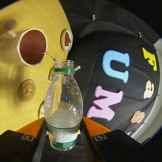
I need to know: is the small white dish at (67, 40) nearer the camera than the round wooden coaster at (27, 90) is?
no
From the camera, how far is the spot at (20, 86), in cm?
19 centimetres
Report the depth difference of the spot at (17, 91) with respect to the spot at (65, 97). Use cm.
8 centimetres
Depth estimate for the spot at (49, 35), please. Use cm.
32 centimetres
Would you say the spot at (83, 30) is behind the spot at (68, 90), depth-wise, from the camera's view?
yes
Determine the distance from the small white dish at (67, 40) to the round wooden coaster at (27, 90). Use cm.
51 centimetres
What is the depth value of the spot at (83, 123), in cm?
11 centimetres
